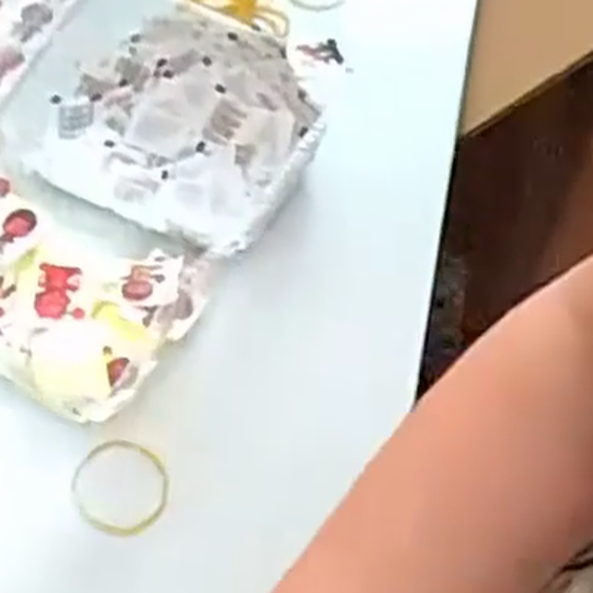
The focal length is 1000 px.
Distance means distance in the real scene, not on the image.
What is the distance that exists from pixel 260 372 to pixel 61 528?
5.00 inches

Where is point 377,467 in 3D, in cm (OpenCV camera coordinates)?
(2.6, 5.4, 31.5)

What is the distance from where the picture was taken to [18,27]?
604 millimetres

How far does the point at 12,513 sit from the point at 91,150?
0.691ft

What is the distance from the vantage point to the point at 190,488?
17.34 inches

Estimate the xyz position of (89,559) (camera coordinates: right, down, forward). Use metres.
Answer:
(-0.088, 0.112, 0.417)

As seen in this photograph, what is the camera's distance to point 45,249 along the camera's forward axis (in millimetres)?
497

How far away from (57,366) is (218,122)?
165 millimetres

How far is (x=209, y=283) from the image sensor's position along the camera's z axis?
0.50 meters

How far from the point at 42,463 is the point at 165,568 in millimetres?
72

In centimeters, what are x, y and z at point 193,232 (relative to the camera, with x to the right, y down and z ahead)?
(-5.2, -3.2, 51.6)

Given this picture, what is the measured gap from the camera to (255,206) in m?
0.53

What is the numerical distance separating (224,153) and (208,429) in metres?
0.15

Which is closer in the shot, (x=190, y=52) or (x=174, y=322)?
(x=174, y=322)

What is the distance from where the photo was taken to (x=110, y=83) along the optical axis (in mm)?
560

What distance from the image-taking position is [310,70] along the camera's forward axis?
1.979 ft

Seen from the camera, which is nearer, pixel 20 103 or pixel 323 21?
pixel 20 103

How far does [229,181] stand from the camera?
0.53m

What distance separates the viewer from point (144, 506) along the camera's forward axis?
0.43m

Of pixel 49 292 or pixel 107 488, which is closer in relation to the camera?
pixel 107 488

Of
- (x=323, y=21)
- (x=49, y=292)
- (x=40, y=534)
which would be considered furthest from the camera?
(x=323, y=21)

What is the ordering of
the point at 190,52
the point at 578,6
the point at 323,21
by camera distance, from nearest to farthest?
the point at 190,52
the point at 323,21
the point at 578,6

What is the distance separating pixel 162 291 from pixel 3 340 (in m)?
0.08
